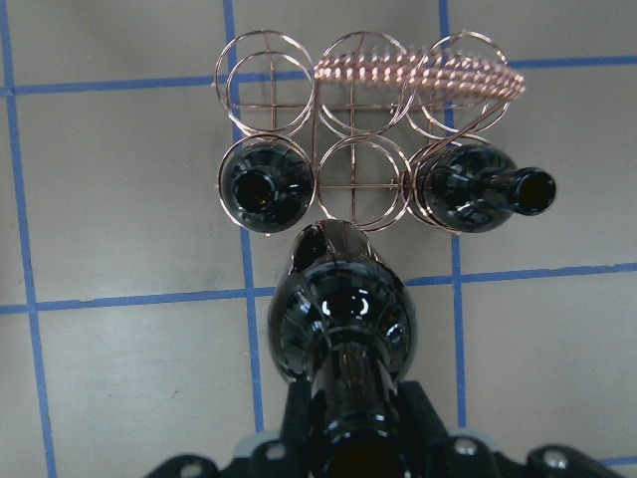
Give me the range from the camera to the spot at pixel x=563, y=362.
Approximately 54.2 cm
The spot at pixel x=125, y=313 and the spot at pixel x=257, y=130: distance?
Approximately 25.3 cm
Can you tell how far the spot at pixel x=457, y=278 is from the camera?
Approximately 53.0 cm
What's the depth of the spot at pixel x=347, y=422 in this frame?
Approximately 11.8 cm
